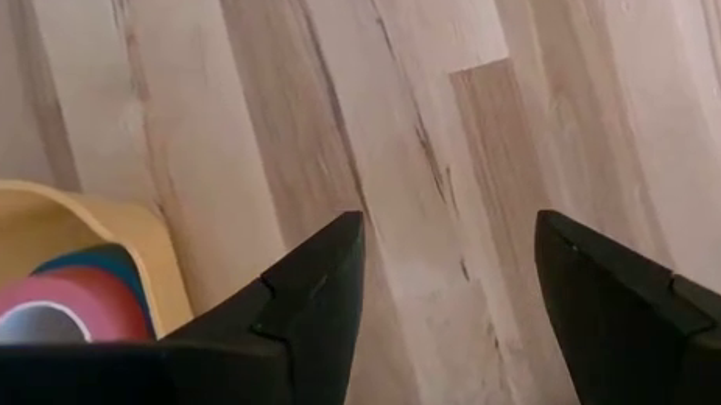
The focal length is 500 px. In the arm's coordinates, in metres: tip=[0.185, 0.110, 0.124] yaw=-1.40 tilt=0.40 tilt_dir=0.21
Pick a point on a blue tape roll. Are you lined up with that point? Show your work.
Blue tape roll: at (108, 257)
Where the gripper would land: (435, 192)
Error right in the image ≈ -0.136 m
Error up in the image ≈ -0.026 m
Image right, in the arm's axes = (cos(yaw), sin(yaw)) = (cos(-1.40), sin(-1.40)) = (0.170, -0.985)
Image up, in the arm's axes = (-sin(yaw), cos(yaw)) = (0.985, 0.170)
Move = error right * image right + error up * image up = -0.136 * (0.170, -0.985) + (-0.026) * (0.985, 0.170) = (-0.049, 0.130) m
New position = tip + move = (0.185, 0.110) + (-0.049, 0.130) = (0.136, 0.240) m
Length of the move = sqrt((-0.049)^2 + 0.130^2) = 0.139 m
Lined up (within 0.02 m)? 0.139 >= 0.02, so no
